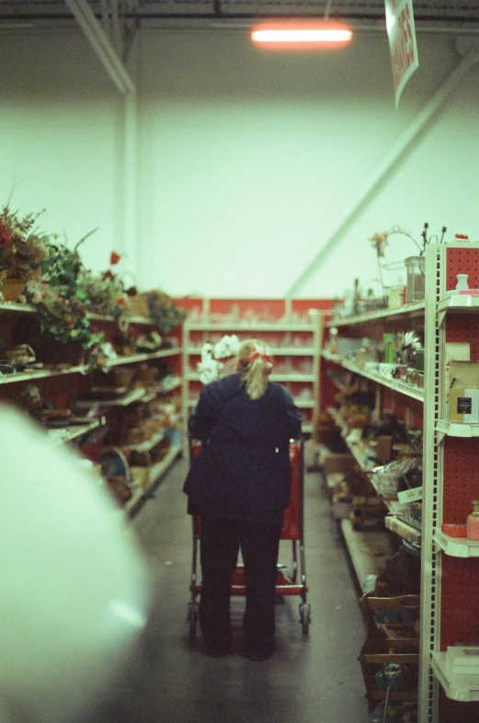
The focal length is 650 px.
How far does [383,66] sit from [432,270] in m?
8.52

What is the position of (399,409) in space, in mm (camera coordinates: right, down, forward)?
(1338, 404, 5477)

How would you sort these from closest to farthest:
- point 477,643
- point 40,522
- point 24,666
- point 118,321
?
point 477,643, point 24,666, point 40,522, point 118,321

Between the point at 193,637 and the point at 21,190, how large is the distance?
9.01 ft

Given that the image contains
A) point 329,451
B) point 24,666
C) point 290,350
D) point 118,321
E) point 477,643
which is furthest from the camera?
point 290,350

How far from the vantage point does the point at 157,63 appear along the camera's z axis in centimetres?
1013

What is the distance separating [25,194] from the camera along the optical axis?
3748mm

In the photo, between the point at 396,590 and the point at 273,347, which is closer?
the point at 396,590

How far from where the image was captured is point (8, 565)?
327 cm

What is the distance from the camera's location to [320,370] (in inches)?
376

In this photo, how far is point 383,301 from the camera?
4945mm

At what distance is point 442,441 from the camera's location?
103 inches

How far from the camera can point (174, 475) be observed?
27.4 feet

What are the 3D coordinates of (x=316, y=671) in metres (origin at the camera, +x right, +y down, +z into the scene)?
(0.40, 1.60, 3.39)

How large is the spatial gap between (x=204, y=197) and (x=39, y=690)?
8385mm

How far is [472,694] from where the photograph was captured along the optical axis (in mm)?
2408

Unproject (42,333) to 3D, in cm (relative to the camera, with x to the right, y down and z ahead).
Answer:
(-121, -17, 404)

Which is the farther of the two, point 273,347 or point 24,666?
point 273,347

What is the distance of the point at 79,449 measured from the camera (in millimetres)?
4996

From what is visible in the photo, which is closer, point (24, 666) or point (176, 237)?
point (24, 666)

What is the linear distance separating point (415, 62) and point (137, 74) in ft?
26.7

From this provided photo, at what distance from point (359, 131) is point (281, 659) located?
27.8 feet

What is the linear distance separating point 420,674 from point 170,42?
387 inches
